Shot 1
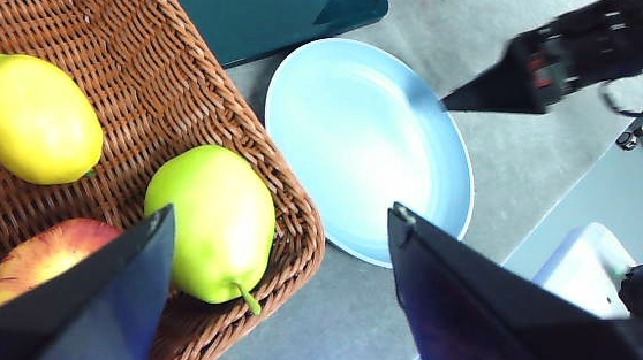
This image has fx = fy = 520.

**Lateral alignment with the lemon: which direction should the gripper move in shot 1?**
left

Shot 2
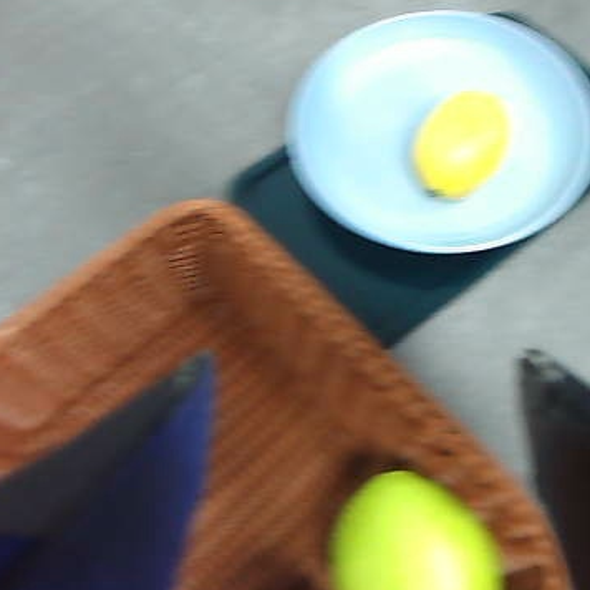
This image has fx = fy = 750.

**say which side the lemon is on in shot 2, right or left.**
right

